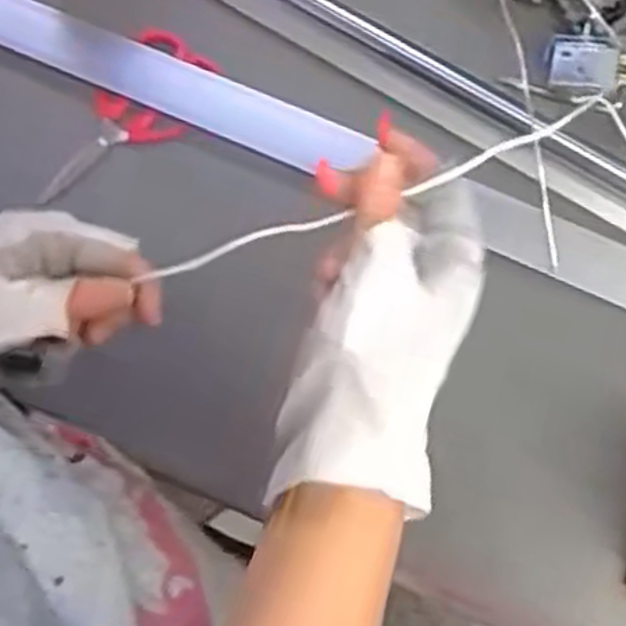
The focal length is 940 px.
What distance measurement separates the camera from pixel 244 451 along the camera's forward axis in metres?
0.578

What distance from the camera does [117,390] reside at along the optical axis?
0.592 meters

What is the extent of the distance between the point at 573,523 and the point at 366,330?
0.241m

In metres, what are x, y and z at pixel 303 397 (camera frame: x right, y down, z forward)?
(-0.001, 0.031, 0.369)

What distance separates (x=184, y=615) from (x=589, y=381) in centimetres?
25.2

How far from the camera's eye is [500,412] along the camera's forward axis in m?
0.547

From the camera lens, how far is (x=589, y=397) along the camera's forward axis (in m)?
0.547

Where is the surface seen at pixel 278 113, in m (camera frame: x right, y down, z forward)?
(-0.020, -0.131, 0.614)

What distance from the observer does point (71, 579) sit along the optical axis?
0.408m

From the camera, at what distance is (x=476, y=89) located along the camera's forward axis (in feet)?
1.897

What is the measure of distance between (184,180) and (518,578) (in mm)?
319

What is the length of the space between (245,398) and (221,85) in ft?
0.669

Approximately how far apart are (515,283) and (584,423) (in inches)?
3.70

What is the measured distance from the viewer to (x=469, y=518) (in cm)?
53.3

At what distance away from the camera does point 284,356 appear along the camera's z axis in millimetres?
591

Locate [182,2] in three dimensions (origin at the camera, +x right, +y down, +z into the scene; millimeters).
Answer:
(-88, -217, 657)

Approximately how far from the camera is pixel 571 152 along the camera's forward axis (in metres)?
0.562
